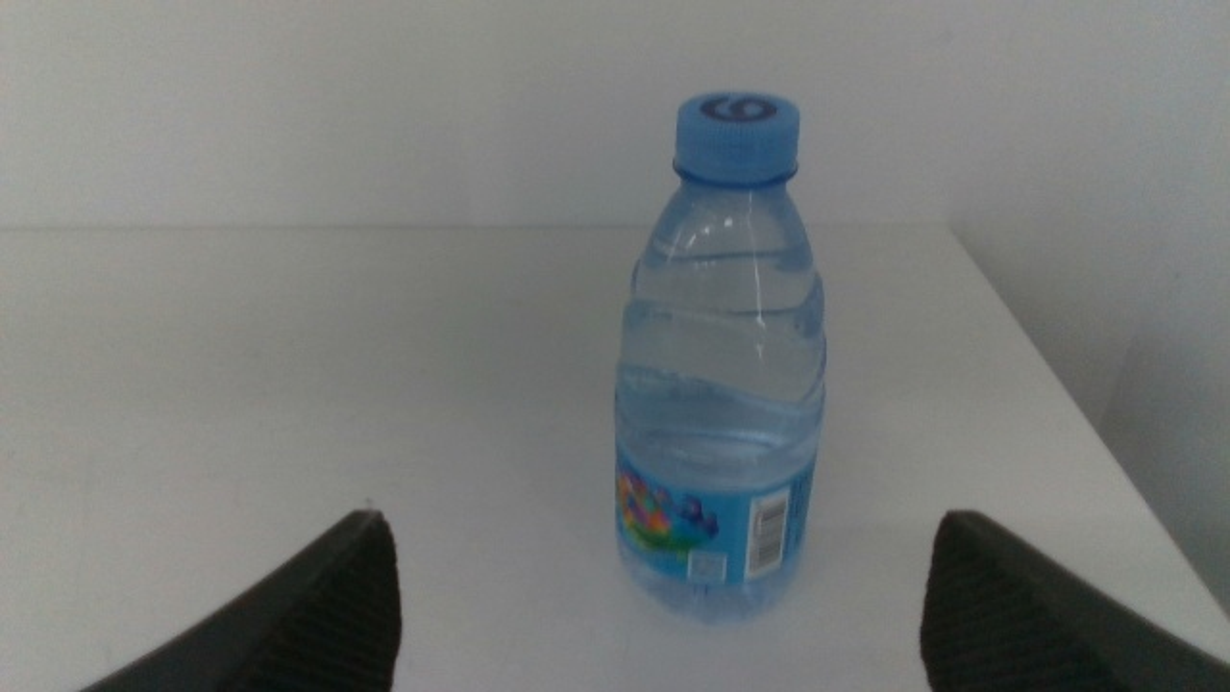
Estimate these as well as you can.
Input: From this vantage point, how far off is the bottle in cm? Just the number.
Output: 24.9
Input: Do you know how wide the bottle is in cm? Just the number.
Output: 6.3
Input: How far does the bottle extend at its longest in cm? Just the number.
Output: 16.9
